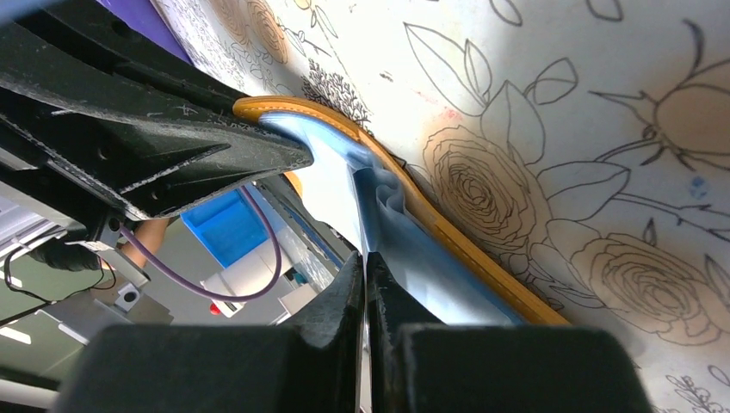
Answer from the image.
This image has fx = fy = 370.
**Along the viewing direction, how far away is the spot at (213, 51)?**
That's 23.4 centimetres.

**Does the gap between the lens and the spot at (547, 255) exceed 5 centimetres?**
yes

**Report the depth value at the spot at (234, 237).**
77.5 centimetres.

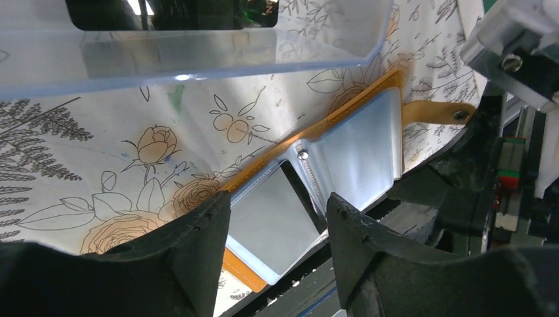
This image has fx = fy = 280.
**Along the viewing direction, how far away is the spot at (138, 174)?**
That's 12.8 centimetres.

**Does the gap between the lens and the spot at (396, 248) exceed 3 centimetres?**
yes

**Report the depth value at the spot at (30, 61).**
9.0 centimetres.

